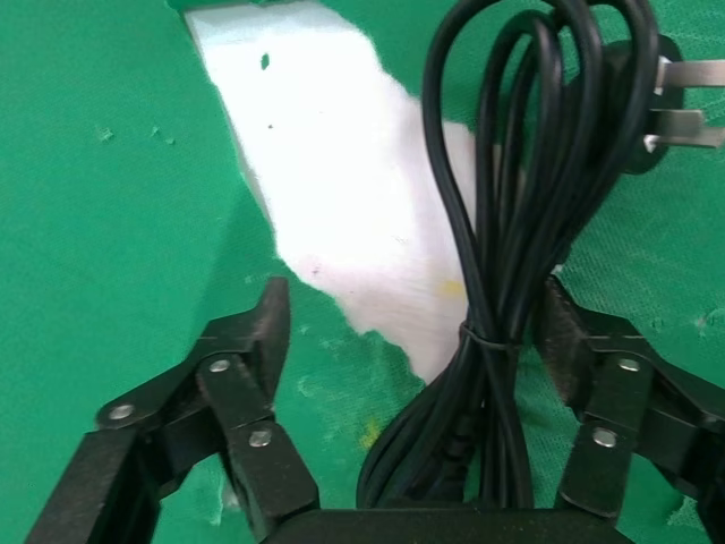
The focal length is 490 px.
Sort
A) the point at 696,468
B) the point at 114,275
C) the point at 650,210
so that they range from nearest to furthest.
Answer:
the point at 696,468, the point at 650,210, the point at 114,275

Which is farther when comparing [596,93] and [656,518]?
[656,518]

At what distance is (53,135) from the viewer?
0.21 m

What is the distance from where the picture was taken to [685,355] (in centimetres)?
15.1

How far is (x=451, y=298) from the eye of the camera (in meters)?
0.17

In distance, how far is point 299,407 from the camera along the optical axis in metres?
0.20

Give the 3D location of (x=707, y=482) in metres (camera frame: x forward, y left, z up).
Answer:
(0.096, -0.070, -0.043)

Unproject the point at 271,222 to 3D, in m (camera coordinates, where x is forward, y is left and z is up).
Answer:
(0.188, 0.034, 0.019)

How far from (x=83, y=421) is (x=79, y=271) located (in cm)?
7.0

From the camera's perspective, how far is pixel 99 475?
3.44 inches

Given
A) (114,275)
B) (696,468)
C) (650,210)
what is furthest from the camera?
(114,275)

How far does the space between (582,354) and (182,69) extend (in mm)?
172

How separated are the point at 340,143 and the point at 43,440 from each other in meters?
0.20

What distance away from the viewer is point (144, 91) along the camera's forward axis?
0.645 feet

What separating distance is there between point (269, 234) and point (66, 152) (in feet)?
0.32

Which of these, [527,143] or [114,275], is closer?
[527,143]

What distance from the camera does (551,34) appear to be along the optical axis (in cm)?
12.2

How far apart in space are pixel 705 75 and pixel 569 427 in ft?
0.39

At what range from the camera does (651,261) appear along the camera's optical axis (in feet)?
0.49

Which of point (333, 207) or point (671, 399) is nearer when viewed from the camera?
point (671, 399)

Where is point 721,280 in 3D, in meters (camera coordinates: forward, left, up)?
(0.146, -0.110, -0.003)

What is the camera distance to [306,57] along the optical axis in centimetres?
17.6

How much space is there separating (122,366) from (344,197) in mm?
126
